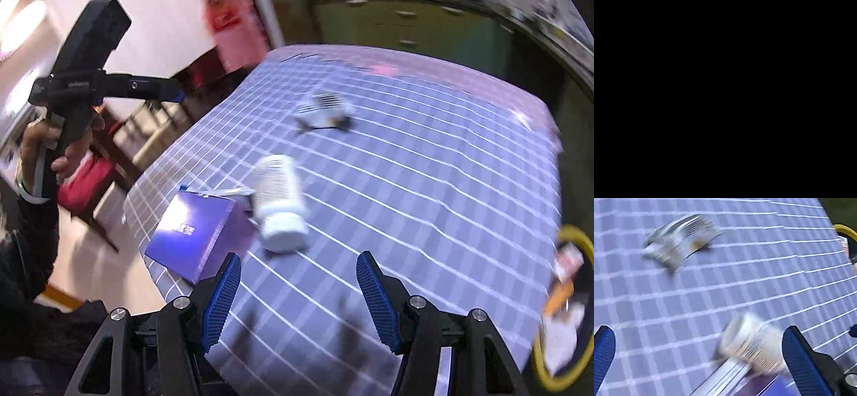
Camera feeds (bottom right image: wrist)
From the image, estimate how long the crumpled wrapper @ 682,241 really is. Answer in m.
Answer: Physically, the crumpled wrapper @ 682,241 is about 0.079 m in length.
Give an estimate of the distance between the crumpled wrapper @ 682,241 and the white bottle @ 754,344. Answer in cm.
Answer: The vector from the crumpled wrapper @ 682,241 to the white bottle @ 754,344 has a length of 13.2 cm.
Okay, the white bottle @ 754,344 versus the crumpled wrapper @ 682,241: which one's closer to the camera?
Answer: Measured from the camera, the closer of the white bottle @ 754,344 and the crumpled wrapper @ 682,241 is the white bottle.
